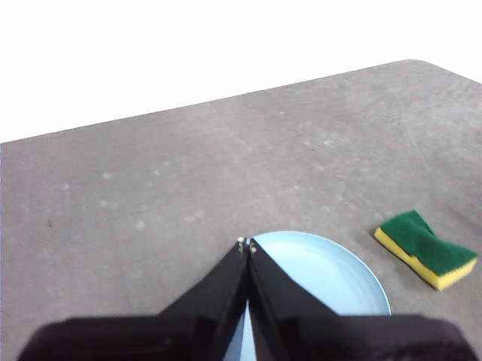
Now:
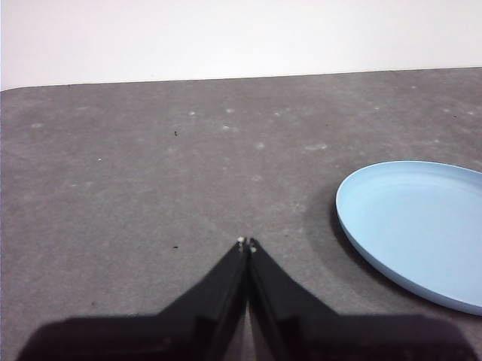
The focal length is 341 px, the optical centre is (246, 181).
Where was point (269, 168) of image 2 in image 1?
[150, 255]
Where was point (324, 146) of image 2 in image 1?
[202, 212]
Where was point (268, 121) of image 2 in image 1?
[148, 185]
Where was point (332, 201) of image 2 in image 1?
hidden
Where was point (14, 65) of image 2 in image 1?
out of view
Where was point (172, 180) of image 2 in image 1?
[53, 297]
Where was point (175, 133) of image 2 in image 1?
[50, 223]
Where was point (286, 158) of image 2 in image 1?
[166, 237]
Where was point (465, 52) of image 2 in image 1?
[325, 63]
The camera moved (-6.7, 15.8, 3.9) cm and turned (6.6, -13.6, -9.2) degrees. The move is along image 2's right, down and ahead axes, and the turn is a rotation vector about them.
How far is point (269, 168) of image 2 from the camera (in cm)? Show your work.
Match in image 1: (150, 255)
Lens distortion: small
Without the rotation = (150, 255) rotated by (-6.6, 13.6, 9.2) degrees = (218, 283)
Disparity in y = 283 − 168 = 115 px
Pixels from centre = 283 − 181 = 102 px
Depth = (focal length × move down − pixels from centre × move ahead) / disparity = (341 × 15.8 − 102 × 3.9) / 115 = (5387.8 − 397.8) / 115 = 4990 / 115 = 43.4 cm
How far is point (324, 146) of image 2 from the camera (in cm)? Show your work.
Match in image 1: (202, 212)
Lens distortion: small
Without the rotation = (202, 212) rotated by (-6.6, 13.6, 9.2) degrees = (275, 251)
Disparity in y = 251 − 146 = 105 px
Pixels from centre = 251 − 181 = 70 px
Depth = (focal length × move down − pixels from centre × move ahead) / disparity = (341 × 15.8 − 70 × 3.9) / 105 = (5387.8 − 273) / 105 = 5114.8 / 105 = 48.7 cm
